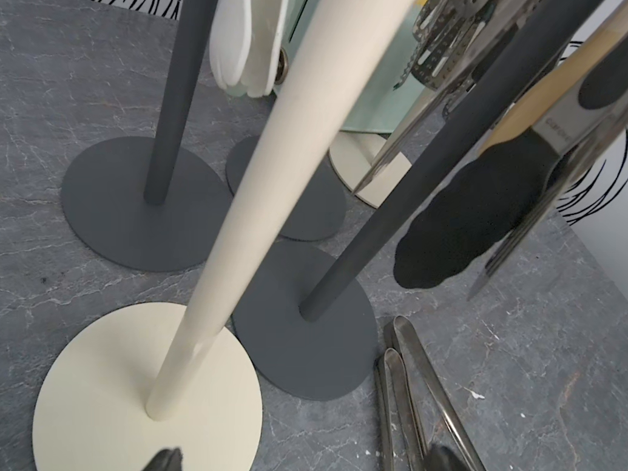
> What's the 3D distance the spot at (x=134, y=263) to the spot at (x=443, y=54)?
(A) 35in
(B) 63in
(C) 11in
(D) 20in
C
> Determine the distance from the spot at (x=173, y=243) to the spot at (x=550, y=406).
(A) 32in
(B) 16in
B
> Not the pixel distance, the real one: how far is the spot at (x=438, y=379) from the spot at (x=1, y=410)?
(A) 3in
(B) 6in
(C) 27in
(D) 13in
D
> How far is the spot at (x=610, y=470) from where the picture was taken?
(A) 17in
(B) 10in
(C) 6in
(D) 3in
A
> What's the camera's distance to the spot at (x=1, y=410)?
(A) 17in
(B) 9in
B
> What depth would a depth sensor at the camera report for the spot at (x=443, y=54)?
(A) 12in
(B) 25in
A
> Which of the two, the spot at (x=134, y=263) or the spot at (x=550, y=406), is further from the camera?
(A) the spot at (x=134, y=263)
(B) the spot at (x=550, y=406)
B
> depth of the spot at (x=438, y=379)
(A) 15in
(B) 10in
A
